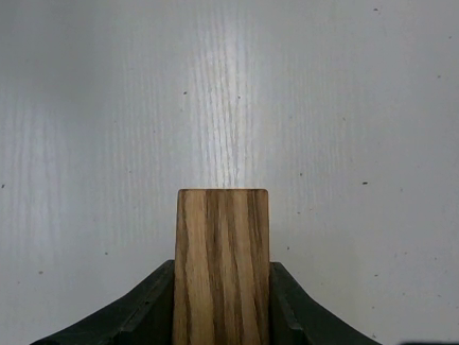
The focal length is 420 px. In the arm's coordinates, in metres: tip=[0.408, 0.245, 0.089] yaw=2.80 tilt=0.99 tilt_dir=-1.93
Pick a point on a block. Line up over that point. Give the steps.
Block: at (222, 269)
Spot straight below the gripper: (223, 271)
Offset right in the picture ≈ 0.000 m
Offset up in the picture ≈ 0.001 m
Picture right, in the arm's axes = (cos(yaw), sin(yaw)) = (cos(2.80), sin(2.80)) = (-0.942, 0.335)
Picture up, in the arm's axes = (-sin(yaw), cos(yaw)) = (-0.335, -0.942)
Move = offset right × picture right + offset up × picture up = 0.000 × (-0.942, 0.335) + 0.001 × (-0.335, -0.942) = (0.000, -0.001) m
New position = tip + move = (0.408, 0.245) + (0.000, -0.001) = (0.408, 0.244) m
Distance to move = √(0.000² + (-0.001)²) = 0.001 m
Lined up already (within 0.02 m)? 0.001 < 0.02, so yes
